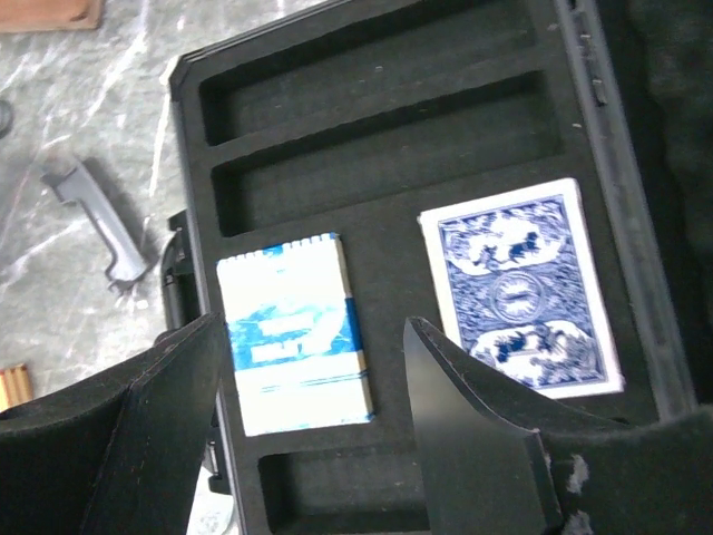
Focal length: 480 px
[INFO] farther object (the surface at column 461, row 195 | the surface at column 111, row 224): the surface at column 111, row 224
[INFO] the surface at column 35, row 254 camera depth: 14 in
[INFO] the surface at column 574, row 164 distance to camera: 8 in
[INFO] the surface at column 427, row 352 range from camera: 4 in
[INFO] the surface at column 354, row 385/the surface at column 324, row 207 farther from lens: the surface at column 324, row 207
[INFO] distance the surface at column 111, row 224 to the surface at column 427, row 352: 12 in
